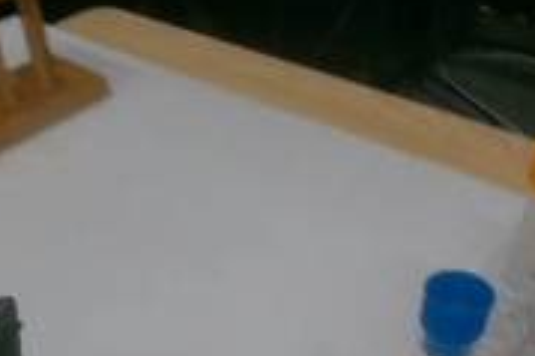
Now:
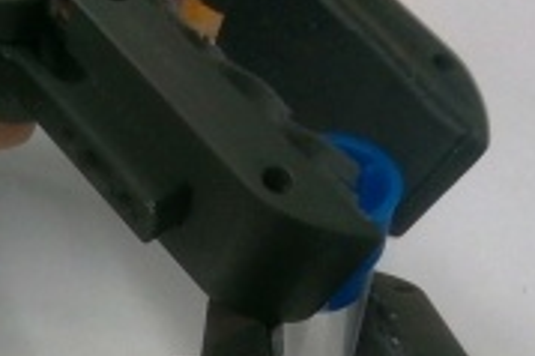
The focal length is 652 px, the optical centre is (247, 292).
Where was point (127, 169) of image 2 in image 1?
moved
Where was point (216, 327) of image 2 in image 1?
on the gripper
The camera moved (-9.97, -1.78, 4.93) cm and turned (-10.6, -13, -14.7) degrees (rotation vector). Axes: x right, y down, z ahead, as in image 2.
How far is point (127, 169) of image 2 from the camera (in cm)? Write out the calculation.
Same point in image 1: it moved, so can't triangulate
Estimated depth ≈ 10.1 cm
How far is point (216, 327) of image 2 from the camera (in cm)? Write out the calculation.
Same point in image 1: it moves with the camera, so can't triangulate
Estimated depth ≈ 8.3 cm
